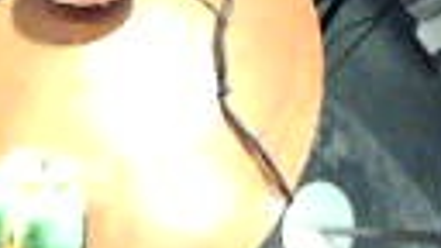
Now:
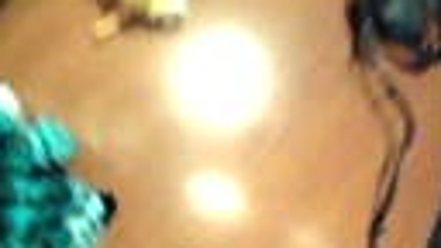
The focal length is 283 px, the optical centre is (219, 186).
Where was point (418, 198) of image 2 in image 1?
[275, 58]
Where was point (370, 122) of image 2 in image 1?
[179, 4]
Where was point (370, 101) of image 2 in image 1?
out of view
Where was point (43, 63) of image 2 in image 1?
out of view
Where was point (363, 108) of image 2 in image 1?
out of view
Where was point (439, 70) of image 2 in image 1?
out of view
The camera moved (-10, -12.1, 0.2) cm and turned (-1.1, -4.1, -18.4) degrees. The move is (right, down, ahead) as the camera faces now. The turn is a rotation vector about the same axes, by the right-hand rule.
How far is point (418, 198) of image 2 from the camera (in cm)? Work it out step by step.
In image 1: (275, 58)
Lens distortion: too large to triangulate
Estimated depth: about 25.5 cm
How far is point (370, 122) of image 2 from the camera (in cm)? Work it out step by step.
In image 1: (179, 4)
Lens distortion: too large to triangulate
Estimated depth: about 22.7 cm
